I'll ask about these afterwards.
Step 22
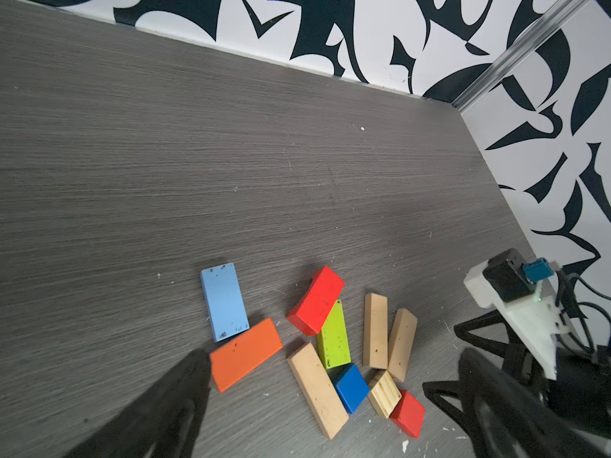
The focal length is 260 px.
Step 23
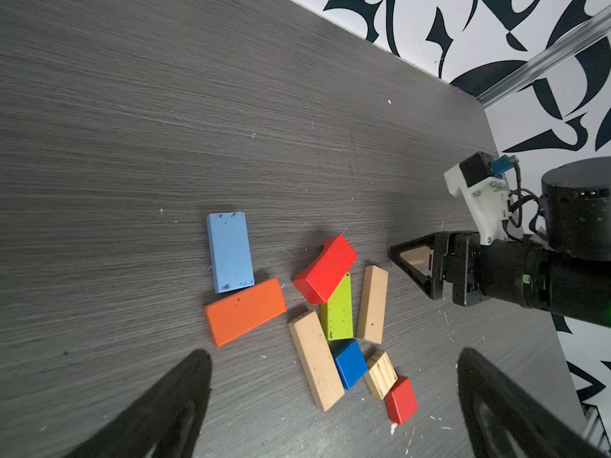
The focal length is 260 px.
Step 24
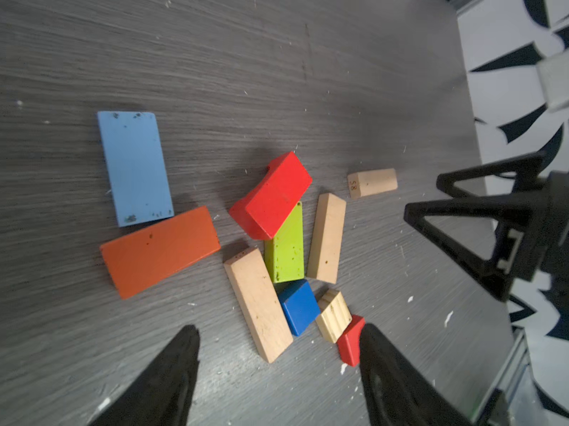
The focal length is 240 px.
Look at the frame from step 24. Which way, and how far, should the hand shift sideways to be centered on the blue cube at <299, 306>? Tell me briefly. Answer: Something like 20mm right.
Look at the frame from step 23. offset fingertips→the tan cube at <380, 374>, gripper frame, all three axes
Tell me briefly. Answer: Move 52mm right, 164mm down and 105mm forward.
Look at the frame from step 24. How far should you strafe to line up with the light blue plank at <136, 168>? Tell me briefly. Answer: 79mm left, approximately.
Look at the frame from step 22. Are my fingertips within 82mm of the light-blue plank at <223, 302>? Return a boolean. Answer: false
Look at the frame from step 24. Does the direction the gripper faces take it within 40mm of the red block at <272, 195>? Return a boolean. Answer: true
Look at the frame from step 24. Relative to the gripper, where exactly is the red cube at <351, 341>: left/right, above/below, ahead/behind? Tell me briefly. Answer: Should be 70mm right, 117mm down and 80mm forward.
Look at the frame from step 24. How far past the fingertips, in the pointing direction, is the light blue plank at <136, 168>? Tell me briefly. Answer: 70mm ahead.
